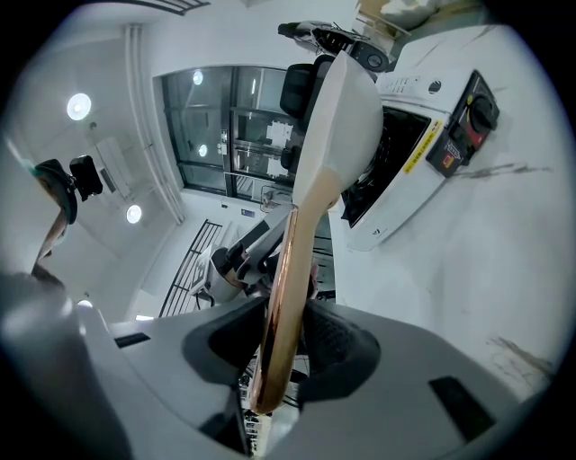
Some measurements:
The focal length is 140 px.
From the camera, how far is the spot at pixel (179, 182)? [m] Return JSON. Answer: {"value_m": 3.638}
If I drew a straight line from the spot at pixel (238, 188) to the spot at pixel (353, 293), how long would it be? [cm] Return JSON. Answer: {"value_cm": 427.0}
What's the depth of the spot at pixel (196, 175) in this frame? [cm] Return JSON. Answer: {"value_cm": 369.8}
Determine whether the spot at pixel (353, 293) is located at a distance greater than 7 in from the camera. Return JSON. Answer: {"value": true}
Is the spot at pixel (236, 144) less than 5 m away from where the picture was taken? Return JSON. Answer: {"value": true}
